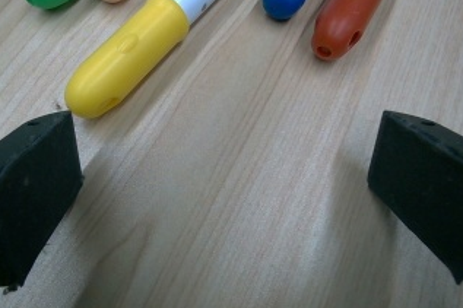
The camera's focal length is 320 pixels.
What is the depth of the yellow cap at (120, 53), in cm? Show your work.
Real span ~ 1.5 cm
Edges: (108, 40), (142, 76)
Apparent span = sqrt((142 - 108)**2 + (76 - 40)**2) = 50 px
Depth = focal length * real span / apparent span = 320 * 1.5 / 50 = 9.6 cm
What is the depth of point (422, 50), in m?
0.117
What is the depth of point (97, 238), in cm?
9.1
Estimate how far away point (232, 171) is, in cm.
9.9
